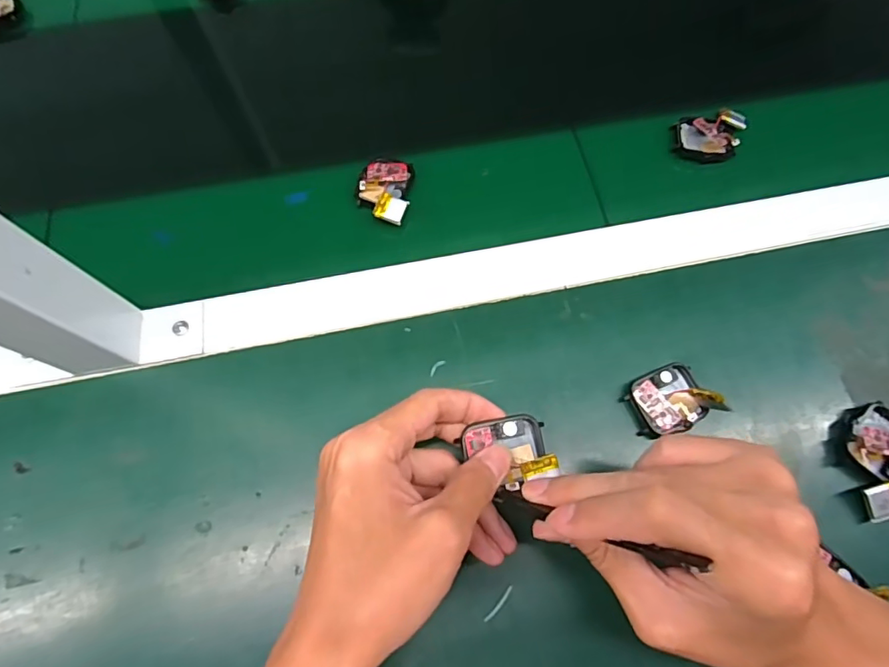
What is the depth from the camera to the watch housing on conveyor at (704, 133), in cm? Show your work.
Opposite edges: (671, 141), (747, 126)
True size across the line of sight: about 6.3 cm
Size in pixels = sqrt((747 - 671)^2 + (141 - 126)^2) = 77 px
Focal length: about 520 px
Distance = focal length * true size / size in pixels = 520 * 6.3 / 77 = 42.5 cm
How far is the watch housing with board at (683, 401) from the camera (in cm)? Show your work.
Opposite edges: (639, 435), (721, 395)
True size across the line of sight: about 5.8 cm
Size in pixels = sqrt((721 - 639)^2 + (435 - 395)^2) = 91 px
Distance = focal length * true size / size in pixels = 520 * 5.8 / 91 = 33.1 cm
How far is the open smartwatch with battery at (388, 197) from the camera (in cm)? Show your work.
Opposite edges: (388, 160), (388, 224)
True size across the line of sight: about 4.8 cm
Size in pixels = 224 - 160 = 64 px
Distance = focal length * true size / size in pixels = 520 * 4.8 / 64 = 39.0 cm
